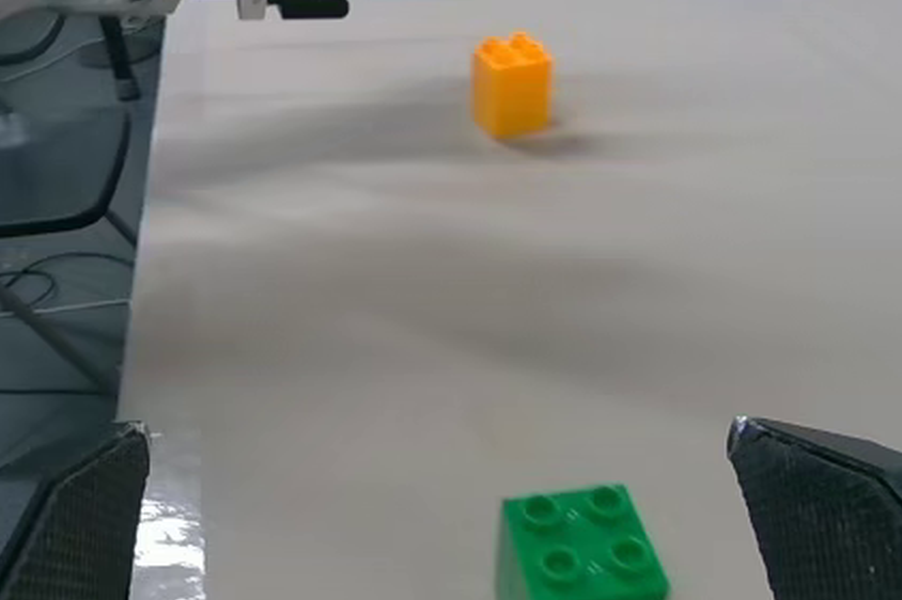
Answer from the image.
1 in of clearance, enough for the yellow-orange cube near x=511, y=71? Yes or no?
no
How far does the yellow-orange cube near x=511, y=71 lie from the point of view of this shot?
0.406 m
